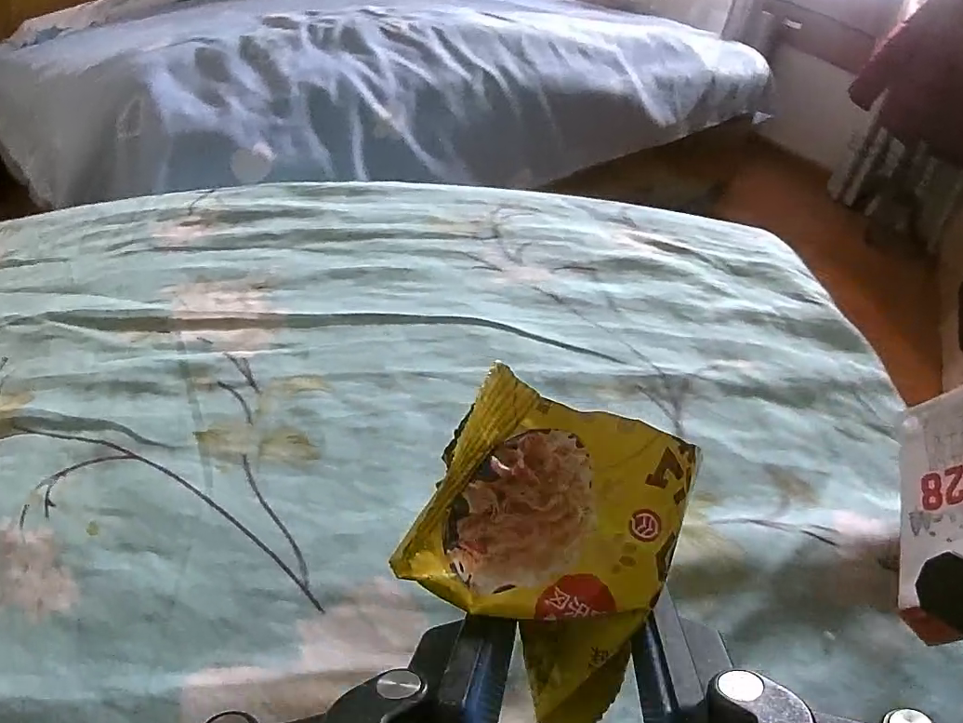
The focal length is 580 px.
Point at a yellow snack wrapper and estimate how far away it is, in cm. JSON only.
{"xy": [548, 525], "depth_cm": 10.1}
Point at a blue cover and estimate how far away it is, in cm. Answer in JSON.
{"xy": [492, 87], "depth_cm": 55.6}
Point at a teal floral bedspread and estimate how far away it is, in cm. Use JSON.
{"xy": [151, 440], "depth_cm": 16.8}
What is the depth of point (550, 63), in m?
0.636
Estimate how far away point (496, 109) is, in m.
0.572
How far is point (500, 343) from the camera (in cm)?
23.7
